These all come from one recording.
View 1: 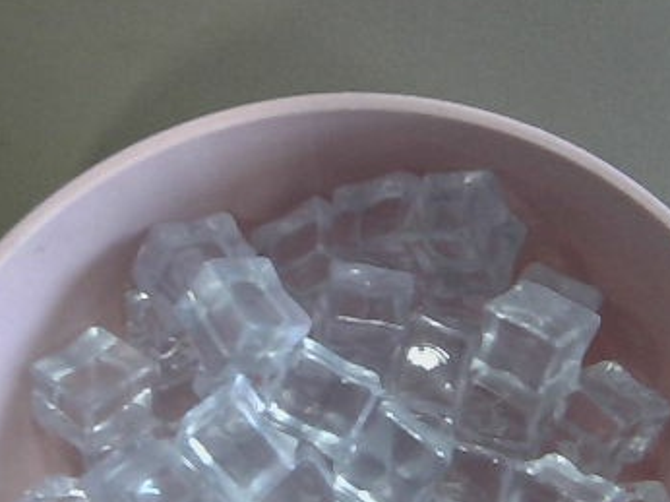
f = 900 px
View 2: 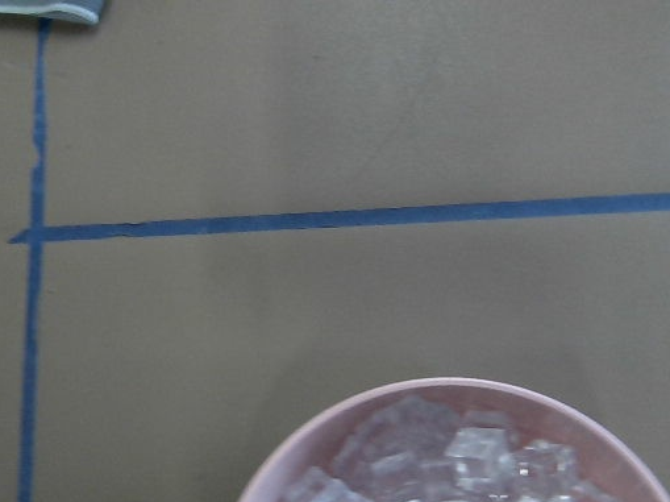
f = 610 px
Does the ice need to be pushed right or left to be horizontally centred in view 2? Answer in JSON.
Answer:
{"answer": "left"}
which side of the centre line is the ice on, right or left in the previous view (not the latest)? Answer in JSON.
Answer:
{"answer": "left"}
